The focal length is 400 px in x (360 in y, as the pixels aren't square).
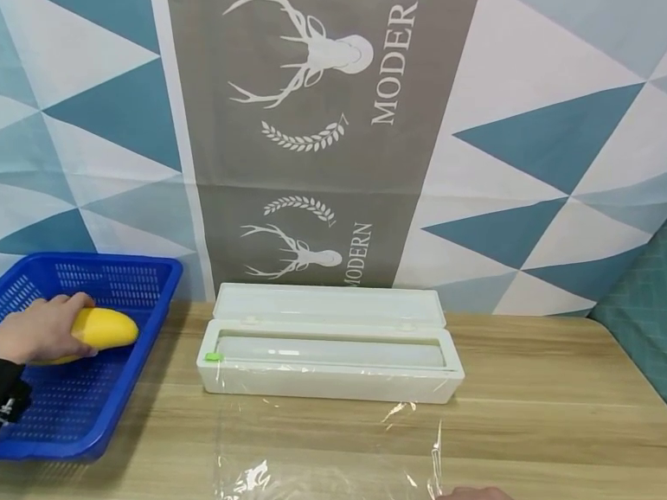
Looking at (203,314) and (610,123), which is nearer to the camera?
(610,123)

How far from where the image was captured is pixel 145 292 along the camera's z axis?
0.644 m

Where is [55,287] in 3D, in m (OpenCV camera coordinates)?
(-0.471, 0.071, 0.633)

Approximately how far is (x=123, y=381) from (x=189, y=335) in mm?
201

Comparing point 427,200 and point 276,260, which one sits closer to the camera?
point 427,200

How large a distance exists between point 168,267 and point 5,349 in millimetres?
260

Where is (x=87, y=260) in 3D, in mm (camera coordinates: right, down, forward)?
(-400, 18, 616)

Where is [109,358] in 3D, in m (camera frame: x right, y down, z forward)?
(-0.328, 0.176, 0.549)

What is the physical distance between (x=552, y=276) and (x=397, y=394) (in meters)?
0.331

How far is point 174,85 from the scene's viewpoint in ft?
1.473

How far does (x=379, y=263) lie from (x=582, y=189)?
0.274 metres

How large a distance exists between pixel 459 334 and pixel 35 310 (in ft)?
2.072

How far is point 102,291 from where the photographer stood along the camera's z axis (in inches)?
25.16

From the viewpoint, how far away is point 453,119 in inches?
19.16

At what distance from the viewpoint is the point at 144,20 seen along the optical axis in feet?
1.333

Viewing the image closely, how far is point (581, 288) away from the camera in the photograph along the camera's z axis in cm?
67.5

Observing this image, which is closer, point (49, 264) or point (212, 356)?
point (212, 356)

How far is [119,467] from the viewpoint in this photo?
1.430ft

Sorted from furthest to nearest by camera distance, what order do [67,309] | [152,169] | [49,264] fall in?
1. [49,264]
2. [152,169]
3. [67,309]

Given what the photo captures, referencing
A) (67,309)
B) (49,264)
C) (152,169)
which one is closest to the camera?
(67,309)

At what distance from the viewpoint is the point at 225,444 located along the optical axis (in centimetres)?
47.4

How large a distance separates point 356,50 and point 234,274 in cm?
39.5

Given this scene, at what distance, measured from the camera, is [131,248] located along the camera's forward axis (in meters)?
0.613
